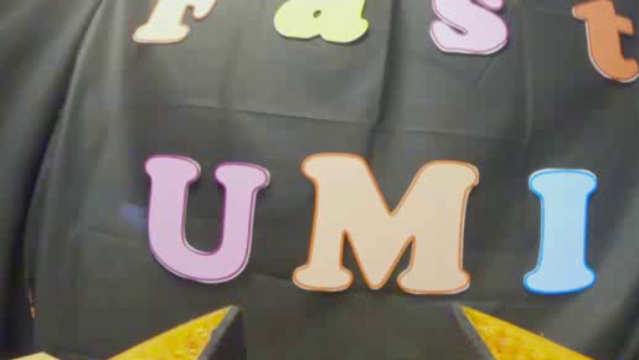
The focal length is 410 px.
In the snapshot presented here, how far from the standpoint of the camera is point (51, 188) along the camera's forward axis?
0.935 m

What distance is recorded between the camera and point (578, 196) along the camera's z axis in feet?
2.542

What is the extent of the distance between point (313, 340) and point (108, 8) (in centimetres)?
130.3

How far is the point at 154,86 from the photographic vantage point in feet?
3.296

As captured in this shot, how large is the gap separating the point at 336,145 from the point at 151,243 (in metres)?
0.502

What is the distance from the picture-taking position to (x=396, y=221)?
0.815m

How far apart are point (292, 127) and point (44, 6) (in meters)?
0.952

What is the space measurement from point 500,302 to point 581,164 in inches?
15.87

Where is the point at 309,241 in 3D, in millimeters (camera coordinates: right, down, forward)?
(-22, 146, 837)

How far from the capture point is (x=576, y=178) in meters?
0.785

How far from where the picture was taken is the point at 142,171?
0.945 m

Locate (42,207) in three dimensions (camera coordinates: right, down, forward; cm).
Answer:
(-76.2, 10.1, 93.0)

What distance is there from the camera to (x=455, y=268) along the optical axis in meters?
0.778

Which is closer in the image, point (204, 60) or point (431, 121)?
point (431, 121)

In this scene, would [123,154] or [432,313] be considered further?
[123,154]

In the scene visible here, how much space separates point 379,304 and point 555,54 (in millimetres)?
821

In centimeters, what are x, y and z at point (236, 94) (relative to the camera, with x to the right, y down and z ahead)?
(-20.3, -23.2, 94.9)

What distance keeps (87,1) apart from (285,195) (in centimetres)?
104.8

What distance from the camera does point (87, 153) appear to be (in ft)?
3.251

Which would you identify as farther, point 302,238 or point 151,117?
point 151,117

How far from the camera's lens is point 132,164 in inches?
37.56
